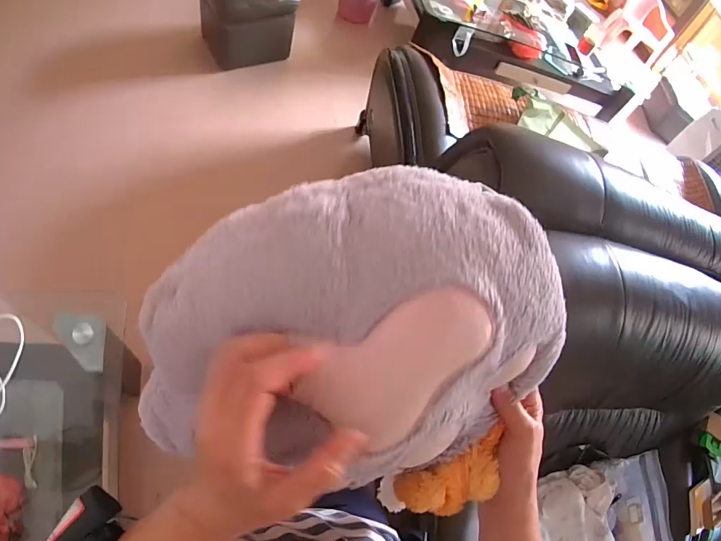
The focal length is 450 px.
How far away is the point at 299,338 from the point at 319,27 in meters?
2.166

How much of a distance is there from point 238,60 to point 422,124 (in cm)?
97.9

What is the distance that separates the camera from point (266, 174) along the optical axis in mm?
1726

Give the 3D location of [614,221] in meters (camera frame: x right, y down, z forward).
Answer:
(0.526, -0.109, 0.804)

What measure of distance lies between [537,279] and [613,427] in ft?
3.235

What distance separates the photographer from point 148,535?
0.789 ft

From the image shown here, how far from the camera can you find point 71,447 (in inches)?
65.72

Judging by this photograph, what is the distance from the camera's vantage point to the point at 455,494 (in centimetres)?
33.9

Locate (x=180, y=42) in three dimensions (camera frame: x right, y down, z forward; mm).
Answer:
(-758, -1080, 1741)

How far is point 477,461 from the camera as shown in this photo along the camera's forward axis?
0.347 m

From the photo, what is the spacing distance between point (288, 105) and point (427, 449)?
5.926ft

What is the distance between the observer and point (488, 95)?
1.519 meters

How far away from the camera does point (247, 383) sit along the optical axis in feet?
0.739

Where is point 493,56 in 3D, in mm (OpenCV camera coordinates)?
(737, -1101, 2057)

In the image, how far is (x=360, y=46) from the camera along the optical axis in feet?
6.939

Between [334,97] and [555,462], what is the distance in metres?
1.694

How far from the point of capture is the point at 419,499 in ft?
1.082

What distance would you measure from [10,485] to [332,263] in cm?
102.9
